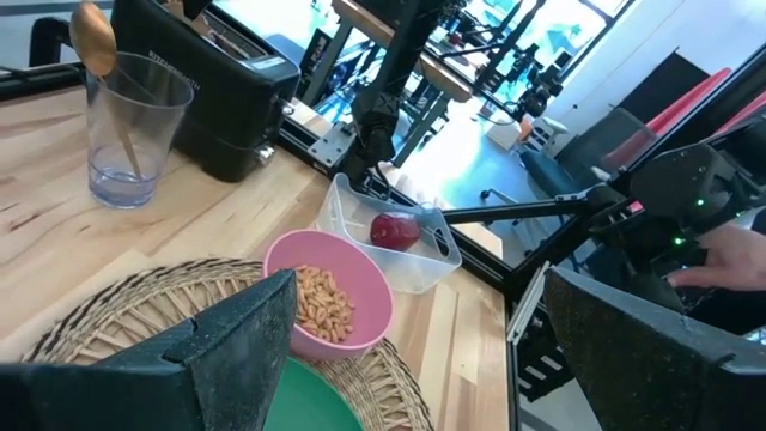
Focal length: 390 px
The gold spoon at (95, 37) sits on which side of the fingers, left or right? Left
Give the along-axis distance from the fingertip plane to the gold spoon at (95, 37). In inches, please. 9.0 inches
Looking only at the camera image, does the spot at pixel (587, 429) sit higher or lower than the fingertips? Lower
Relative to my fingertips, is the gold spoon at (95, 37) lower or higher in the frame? Higher
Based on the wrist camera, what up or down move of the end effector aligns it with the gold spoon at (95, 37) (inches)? 3.4 inches up
